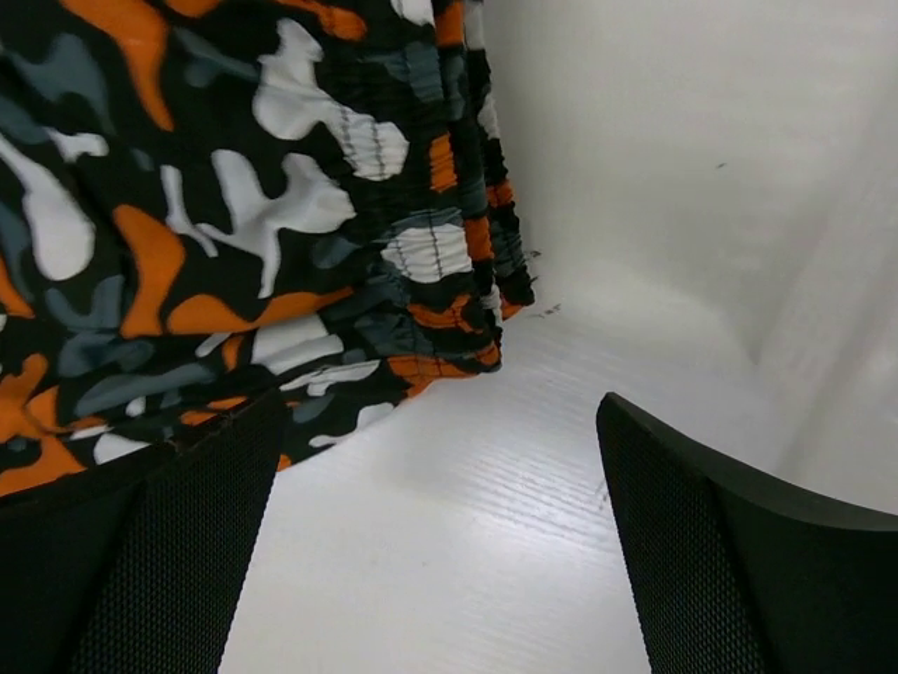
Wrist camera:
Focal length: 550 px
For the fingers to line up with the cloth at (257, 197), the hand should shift 52mm left.
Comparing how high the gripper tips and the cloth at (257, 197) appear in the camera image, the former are lower.
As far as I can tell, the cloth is 155mm from the camera.
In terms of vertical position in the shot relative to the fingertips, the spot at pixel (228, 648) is further down.
